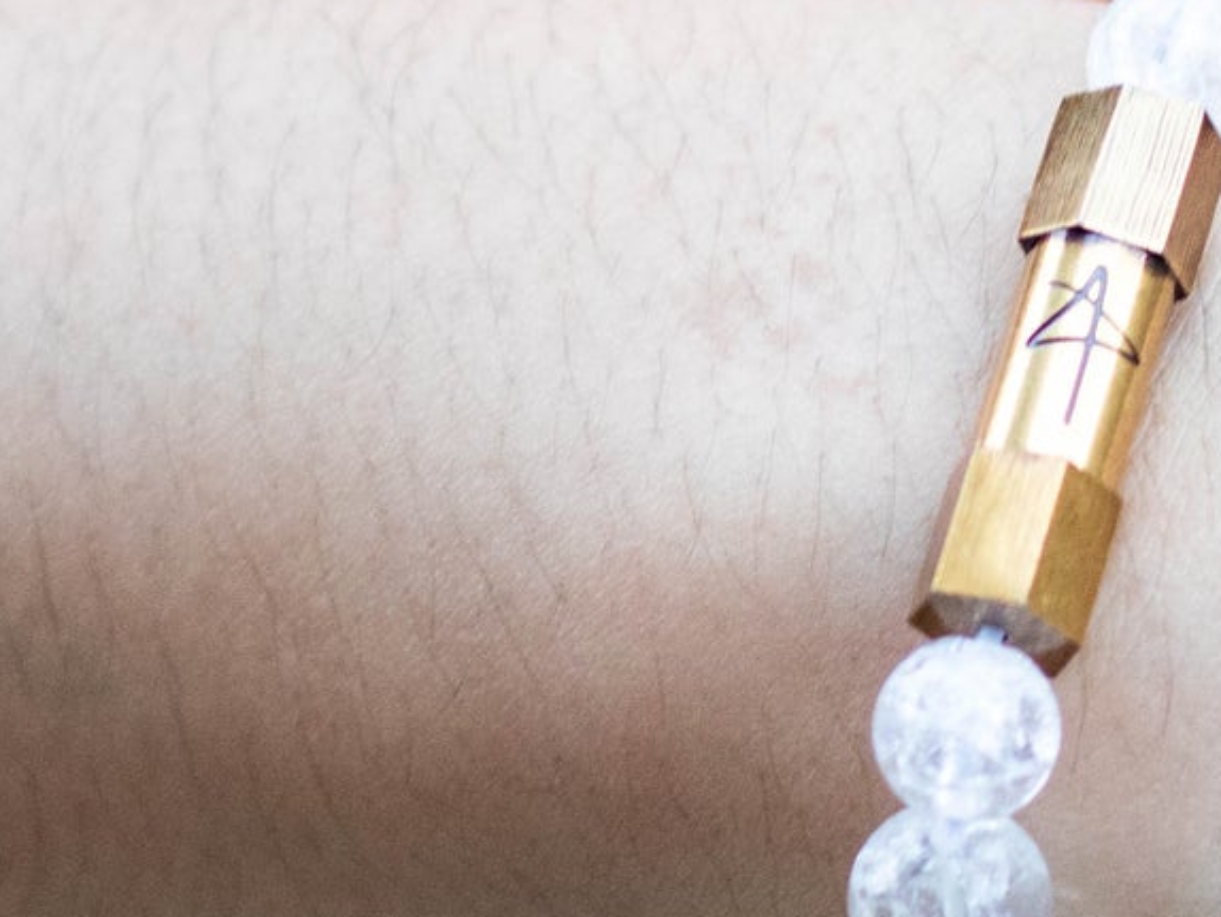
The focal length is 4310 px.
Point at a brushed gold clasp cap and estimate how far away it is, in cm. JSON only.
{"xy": [1022, 554], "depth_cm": 18.7}
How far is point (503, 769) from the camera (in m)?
0.203
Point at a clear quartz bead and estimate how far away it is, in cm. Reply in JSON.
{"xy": [947, 905], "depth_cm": 19.3}
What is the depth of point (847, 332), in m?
0.200
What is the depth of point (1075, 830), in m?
0.198
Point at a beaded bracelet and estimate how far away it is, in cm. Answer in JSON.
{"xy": [1068, 505], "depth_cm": 18.8}
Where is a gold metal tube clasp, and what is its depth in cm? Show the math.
Pixel: (1077, 367)
Endpoints: (1002, 630), (1158, 96)
Size in pixels = sqrt((1158 - 1002)^2 + (630 - 96)^2) = 556 px
Actual size: about 2.4 cm
Distance = focal length * actual size / size in pixels = 4310 * 2.4 / 556 = 18.6 cm
